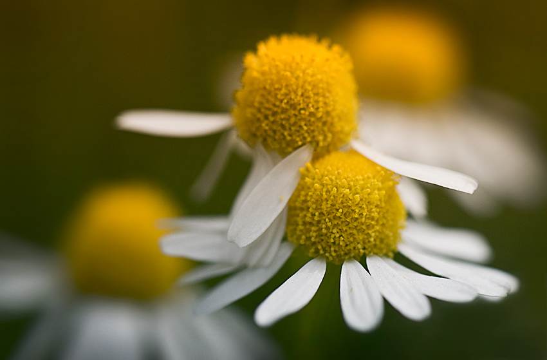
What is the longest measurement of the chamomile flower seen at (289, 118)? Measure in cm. 2.1
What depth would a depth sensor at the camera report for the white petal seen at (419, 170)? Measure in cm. 4.2
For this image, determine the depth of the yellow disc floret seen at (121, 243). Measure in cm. 5.9
